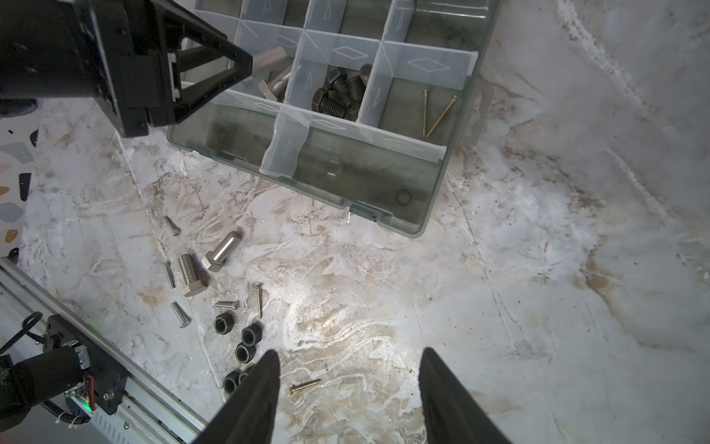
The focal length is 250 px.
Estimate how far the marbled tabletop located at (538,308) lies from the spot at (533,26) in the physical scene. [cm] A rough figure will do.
approximately 22 cm
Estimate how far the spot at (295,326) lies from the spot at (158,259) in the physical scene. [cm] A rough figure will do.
approximately 23 cm
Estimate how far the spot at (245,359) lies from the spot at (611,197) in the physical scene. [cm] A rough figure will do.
approximately 39 cm
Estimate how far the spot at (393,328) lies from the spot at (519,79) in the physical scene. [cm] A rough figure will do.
approximately 24 cm
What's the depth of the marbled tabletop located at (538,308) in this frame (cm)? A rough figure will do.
approximately 21 cm
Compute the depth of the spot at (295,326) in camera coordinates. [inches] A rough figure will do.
approximately 11 in
